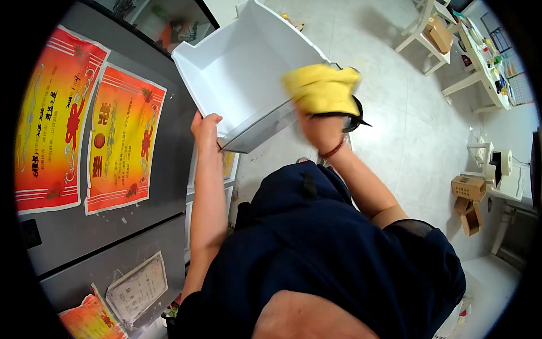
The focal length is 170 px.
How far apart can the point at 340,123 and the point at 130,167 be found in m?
0.46

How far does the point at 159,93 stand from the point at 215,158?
0.23 metres

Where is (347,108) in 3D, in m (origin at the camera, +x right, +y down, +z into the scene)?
(0.129, -0.116, 0.295)

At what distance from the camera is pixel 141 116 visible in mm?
289

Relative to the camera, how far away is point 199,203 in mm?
319

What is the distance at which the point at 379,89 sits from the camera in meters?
1.30

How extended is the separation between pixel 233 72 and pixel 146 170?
0.42m

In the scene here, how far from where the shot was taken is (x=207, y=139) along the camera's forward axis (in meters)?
0.32

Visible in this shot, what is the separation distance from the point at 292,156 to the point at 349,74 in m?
1.30

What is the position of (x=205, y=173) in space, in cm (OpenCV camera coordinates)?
(-14.3, 0.7, 32.2)

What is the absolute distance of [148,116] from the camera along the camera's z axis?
310mm

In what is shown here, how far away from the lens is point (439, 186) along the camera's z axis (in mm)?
1228

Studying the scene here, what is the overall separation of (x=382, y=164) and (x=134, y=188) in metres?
1.61

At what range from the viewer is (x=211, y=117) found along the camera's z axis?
0.34 m

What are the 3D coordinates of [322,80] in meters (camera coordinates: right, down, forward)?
(0.076, -0.155, 0.266)

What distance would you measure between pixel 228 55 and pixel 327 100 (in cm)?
44.7

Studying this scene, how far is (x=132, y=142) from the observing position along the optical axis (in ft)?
0.93

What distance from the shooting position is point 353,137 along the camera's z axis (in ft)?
4.26
